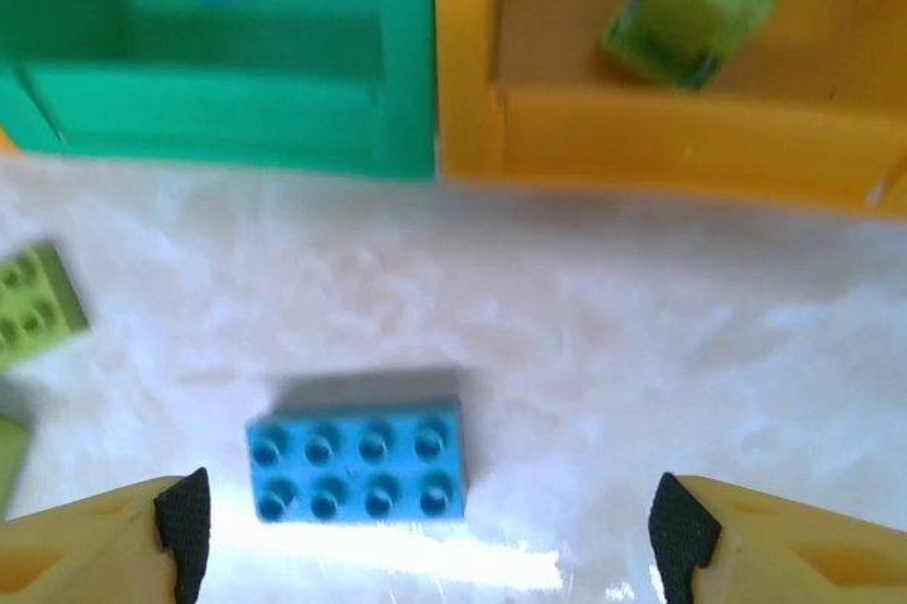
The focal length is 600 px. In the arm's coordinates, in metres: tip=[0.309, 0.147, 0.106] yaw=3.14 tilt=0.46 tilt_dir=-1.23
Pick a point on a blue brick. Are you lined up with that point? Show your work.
Blue brick: at (342, 464)
Where the gripper would land: (475, 388)
Error right in the image ≈ -0.038 m
Error up in the image ≈ -0.020 m
Image right, in the arm's axes = (cos(yaw), sin(yaw)) = (cos(3.14), sin(3.14)) = (-1.000, 0.002)
Image up, in the arm's axes = (-sin(yaw), cos(yaw)) = (-0.002, -1.000)
Move = error right × image right + error up × image up = -0.038 × (-1.000, 0.002) + (-0.020) × (-0.002, -1.000) = (0.038, 0.020) m
Goal = tip + move = (0.309, 0.147) + (0.038, 0.020) = (0.347, 0.167) m
Length of the move = √(0.038² + 0.020²) = 0.043 m
Lined up (within 0.02 m)? 0.043 ≥ 0.02, so no
